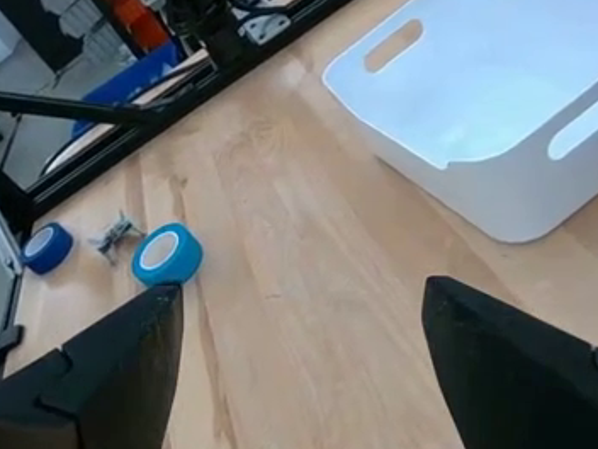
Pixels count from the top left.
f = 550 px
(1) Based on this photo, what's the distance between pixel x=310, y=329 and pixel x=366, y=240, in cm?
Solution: 7.8 cm
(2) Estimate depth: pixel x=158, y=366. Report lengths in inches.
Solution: 3.4 in
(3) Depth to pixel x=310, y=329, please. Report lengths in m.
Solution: 0.375 m
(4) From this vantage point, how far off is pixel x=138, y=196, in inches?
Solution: 24.9 in
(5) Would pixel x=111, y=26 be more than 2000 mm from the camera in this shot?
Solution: yes
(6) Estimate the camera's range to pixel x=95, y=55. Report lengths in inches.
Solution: 103.9 in
